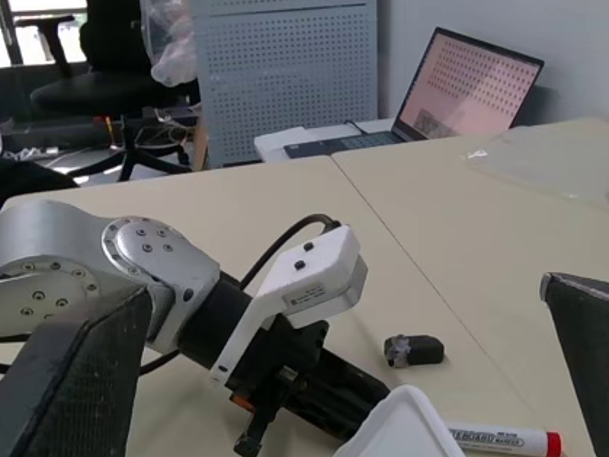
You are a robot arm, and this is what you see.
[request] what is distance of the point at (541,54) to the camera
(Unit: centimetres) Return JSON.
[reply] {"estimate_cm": 96.5}
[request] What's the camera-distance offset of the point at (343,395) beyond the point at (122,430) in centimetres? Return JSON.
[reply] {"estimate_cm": 23.9}
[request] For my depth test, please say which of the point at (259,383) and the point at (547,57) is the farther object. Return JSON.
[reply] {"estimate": "point at (547,57)"}
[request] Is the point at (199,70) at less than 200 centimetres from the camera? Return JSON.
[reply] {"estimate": true}
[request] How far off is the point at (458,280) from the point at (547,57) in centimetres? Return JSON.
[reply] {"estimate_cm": 63.1}
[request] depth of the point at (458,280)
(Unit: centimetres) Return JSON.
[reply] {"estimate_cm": 48.9}
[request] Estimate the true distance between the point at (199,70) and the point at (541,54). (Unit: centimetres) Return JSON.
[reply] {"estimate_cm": 73.1}
